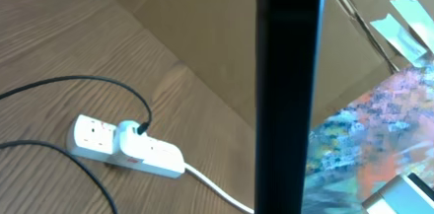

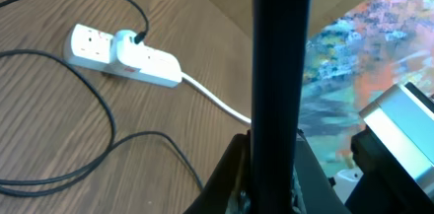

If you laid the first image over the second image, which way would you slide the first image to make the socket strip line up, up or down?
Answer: up
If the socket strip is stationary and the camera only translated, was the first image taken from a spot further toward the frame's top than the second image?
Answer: yes
